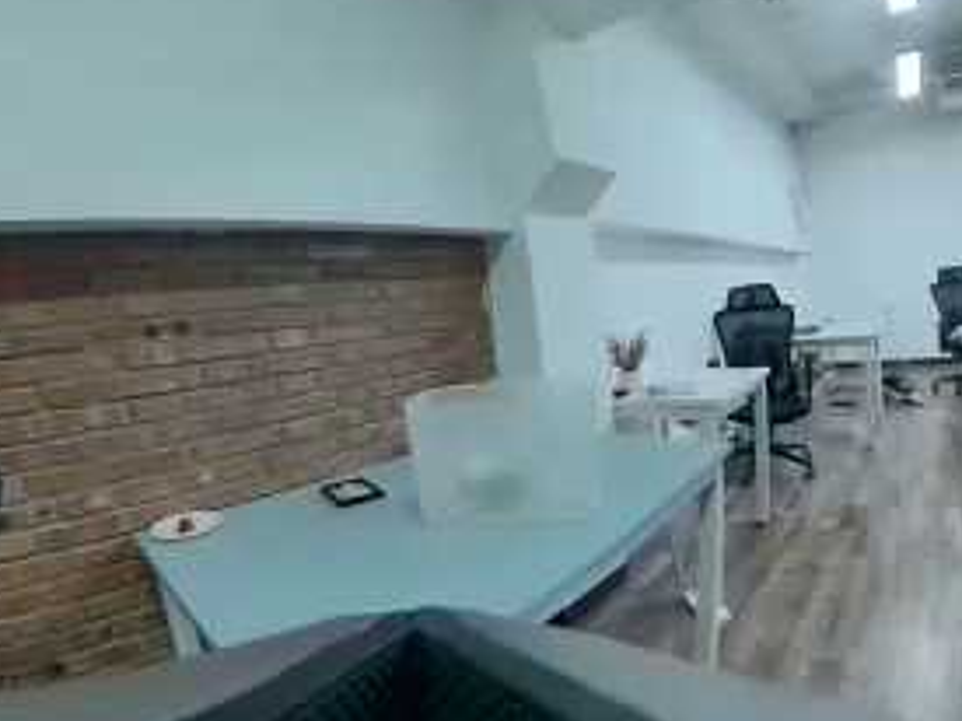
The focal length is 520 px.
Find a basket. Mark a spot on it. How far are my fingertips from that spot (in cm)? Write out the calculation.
Where the fingertips would meet: pixel (388, 585), depth: about 10.7 cm
Basket: pixel (508, 446), depth: about 89.9 cm
Ahead = object depth - fingertip depth = 89.9 - 10.7 = 79.2 cm
Right of the fingertips: about 16.0 cm
Down from the fingertips: about 13.6 cm
Straight-line distance = sqrt(ahead^2 + right^2 + down^2) = sqrt(79.2^2 + 16.0^2 + 13.6^2) = 81.9 cm
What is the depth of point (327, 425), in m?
1.365
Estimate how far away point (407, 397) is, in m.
1.542
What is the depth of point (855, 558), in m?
1.682
